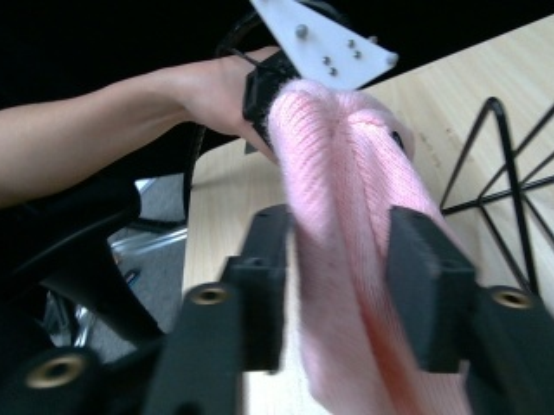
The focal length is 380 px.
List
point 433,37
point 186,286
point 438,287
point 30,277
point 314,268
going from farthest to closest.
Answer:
point 433,37 → point 30,277 → point 186,286 → point 314,268 → point 438,287

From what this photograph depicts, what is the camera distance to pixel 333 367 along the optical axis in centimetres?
11.2

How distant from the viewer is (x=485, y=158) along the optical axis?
1.021 ft

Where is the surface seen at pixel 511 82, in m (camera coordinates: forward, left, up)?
(0.356, -0.232, 0.124)

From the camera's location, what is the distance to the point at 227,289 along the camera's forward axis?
72 mm

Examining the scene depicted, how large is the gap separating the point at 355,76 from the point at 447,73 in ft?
0.809

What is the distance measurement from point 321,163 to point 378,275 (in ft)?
0.126

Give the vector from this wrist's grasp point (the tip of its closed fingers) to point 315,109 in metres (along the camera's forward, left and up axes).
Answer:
(0.008, 0.003, 0.038)

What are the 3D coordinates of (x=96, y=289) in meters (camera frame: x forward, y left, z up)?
(0.501, 0.233, -0.107)

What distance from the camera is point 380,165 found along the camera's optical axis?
127mm

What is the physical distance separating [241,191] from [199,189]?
0.058 m

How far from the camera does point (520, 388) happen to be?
0.048 metres

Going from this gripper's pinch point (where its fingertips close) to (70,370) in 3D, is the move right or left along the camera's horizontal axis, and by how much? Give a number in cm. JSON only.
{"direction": "left", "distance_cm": 4.6}

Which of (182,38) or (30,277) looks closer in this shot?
(30,277)

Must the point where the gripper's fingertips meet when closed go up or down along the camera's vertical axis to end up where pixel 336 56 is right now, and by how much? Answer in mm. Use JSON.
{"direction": "up", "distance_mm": 94}

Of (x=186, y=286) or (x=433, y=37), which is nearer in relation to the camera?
(x=186, y=286)

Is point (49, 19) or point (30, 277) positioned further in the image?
point (49, 19)

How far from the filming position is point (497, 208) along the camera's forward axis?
280 millimetres

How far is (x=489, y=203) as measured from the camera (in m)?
0.286

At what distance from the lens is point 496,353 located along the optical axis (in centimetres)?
5.5

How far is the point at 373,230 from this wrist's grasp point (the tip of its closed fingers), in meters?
0.019

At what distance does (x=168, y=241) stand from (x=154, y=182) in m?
0.376

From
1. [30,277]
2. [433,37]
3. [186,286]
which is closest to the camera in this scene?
[186,286]

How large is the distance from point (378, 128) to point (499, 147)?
24.1 cm

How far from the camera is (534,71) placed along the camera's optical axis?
0.353 metres

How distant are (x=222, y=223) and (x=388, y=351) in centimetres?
29.9

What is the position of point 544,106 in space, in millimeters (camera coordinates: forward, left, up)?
(322, -241, 91)
